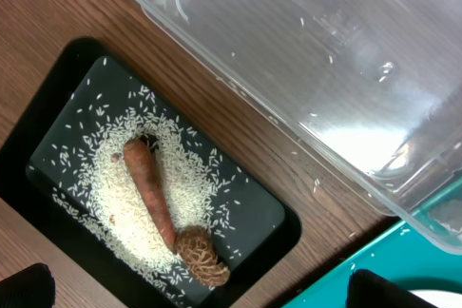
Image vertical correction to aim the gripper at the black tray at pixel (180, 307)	down
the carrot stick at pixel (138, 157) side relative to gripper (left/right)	left
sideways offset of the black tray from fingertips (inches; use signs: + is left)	0.9
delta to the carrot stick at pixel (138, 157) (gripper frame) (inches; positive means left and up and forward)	(2.4, -1.8, 7.9)
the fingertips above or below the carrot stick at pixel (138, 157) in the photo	below
